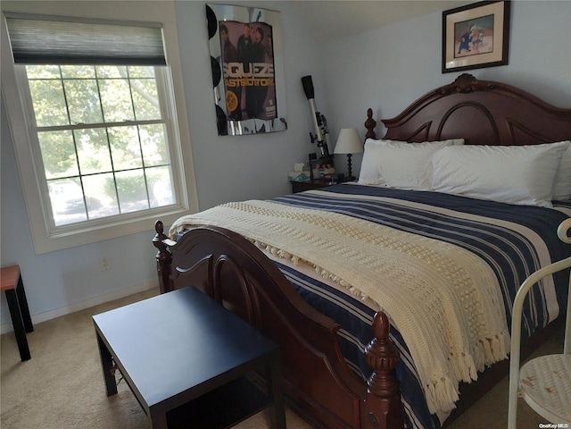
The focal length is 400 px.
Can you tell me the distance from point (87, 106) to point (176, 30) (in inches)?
35.0

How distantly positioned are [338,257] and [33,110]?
2382 millimetres

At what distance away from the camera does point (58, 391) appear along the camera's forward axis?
2074 mm

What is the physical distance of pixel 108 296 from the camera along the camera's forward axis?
306cm

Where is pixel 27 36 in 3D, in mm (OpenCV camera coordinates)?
(-1647, -1135, 2553)

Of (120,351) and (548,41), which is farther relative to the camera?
(548,41)

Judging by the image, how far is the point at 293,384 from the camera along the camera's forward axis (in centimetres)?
157

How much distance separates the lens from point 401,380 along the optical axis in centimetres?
122

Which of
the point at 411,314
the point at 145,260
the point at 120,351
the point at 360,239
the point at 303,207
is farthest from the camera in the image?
the point at 145,260

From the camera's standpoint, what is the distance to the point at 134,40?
2920mm

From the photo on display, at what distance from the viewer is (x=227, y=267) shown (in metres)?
1.82

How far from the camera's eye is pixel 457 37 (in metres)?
2.96

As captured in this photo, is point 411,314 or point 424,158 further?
point 424,158

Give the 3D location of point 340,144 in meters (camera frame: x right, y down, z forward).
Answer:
(0.50, -0.64, 3.63)

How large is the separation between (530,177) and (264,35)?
2476mm

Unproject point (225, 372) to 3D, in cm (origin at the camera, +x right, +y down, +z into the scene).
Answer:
(-20, 52, 132)

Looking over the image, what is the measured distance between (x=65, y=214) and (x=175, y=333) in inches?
71.6

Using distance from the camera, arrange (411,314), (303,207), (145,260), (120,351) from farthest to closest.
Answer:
(145,260)
(303,207)
(120,351)
(411,314)

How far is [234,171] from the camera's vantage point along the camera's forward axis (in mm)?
3590

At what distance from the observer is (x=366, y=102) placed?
3736 mm

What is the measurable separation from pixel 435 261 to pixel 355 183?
1.80 m

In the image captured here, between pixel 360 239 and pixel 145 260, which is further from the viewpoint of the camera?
pixel 145 260

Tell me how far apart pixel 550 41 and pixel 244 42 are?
226 cm
